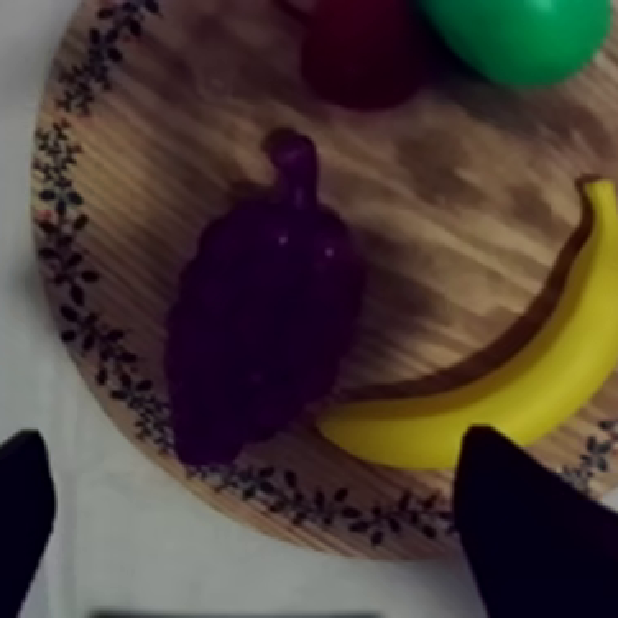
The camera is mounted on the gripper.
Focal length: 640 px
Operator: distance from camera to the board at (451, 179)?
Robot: 23.5 centimetres.
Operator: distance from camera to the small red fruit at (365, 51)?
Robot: 19.4 centimetres.
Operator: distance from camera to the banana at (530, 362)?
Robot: 22.1 centimetres.
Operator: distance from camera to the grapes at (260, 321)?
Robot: 20.9 centimetres.
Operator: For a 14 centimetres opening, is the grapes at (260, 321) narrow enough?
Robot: Yes.
